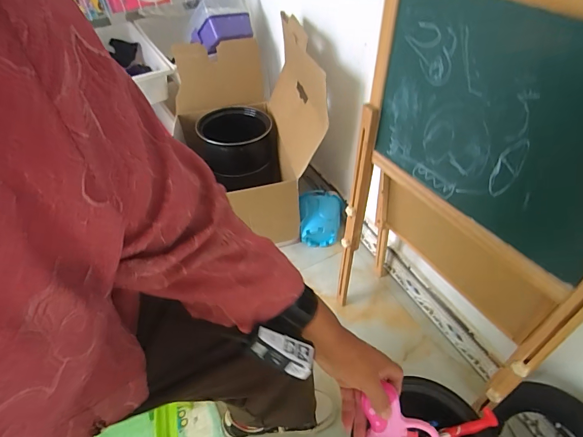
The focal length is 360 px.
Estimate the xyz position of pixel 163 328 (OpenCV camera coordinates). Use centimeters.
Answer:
(-14.6, 12.8, 43.5)

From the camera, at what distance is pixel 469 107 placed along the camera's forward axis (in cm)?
48.5

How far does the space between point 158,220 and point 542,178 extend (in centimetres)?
44.4

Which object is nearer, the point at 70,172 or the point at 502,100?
the point at 70,172

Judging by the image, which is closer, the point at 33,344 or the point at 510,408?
the point at 33,344

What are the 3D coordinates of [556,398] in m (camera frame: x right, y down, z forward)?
(0.486, 0.330, 0.630)

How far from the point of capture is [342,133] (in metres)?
1.14

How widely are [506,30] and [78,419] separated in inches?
22.32

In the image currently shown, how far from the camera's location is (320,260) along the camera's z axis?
3.873 ft

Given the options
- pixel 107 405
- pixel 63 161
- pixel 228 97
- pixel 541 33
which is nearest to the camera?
pixel 63 161

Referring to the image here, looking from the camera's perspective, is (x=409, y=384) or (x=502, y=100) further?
(x=409, y=384)

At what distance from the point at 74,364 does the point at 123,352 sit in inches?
5.94

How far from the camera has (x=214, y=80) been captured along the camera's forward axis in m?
1.27

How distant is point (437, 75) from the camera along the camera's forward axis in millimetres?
509

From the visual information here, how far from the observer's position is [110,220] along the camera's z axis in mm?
207

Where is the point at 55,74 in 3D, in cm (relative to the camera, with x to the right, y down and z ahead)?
(-8.8, -5.5, 14.5)

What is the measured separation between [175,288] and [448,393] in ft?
1.78

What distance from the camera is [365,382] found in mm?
407

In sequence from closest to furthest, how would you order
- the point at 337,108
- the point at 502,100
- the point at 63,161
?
1. the point at 63,161
2. the point at 502,100
3. the point at 337,108

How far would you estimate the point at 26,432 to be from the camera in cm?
21.1

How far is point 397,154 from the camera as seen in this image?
2.104 ft

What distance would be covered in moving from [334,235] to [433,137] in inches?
25.05

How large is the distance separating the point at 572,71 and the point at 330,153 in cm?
86.9
